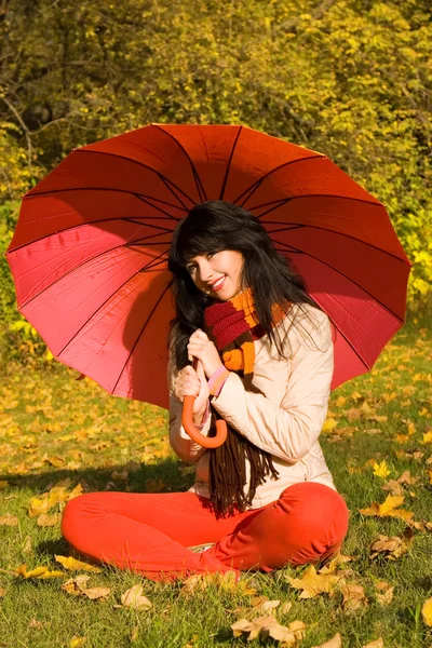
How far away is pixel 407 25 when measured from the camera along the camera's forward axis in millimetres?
15750

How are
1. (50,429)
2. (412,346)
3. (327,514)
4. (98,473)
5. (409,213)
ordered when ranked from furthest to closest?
(409,213) > (412,346) > (50,429) > (98,473) > (327,514)

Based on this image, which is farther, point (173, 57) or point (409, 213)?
point (409, 213)

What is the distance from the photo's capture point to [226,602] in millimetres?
3014

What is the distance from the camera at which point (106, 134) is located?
13508 millimetres

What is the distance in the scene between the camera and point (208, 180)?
11.2 feet

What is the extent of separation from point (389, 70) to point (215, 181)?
13.4 metres

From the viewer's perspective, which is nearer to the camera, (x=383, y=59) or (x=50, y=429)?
(x=50, y=429)

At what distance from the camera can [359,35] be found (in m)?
15.4

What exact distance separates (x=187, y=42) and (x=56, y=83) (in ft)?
9.43

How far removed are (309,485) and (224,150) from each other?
1.27 meters

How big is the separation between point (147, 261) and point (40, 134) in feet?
40.3

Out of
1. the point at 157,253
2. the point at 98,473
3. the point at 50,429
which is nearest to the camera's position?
the point at 157,253

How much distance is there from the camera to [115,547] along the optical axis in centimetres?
334

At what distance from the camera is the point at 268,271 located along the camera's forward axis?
3338 millimetres

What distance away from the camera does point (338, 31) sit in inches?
573

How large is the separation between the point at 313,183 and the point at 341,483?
189 centimetres

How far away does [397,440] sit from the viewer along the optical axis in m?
5.52

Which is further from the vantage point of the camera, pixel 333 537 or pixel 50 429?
pixel 50 429

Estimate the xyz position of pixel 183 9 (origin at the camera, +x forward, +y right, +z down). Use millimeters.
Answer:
(13016, -489, -4674)

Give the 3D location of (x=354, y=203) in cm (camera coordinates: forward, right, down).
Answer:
(327, 52, -45)

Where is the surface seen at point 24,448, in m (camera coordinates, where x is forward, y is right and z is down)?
(6.64, -1.45, 0.95)

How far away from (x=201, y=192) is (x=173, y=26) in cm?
1032
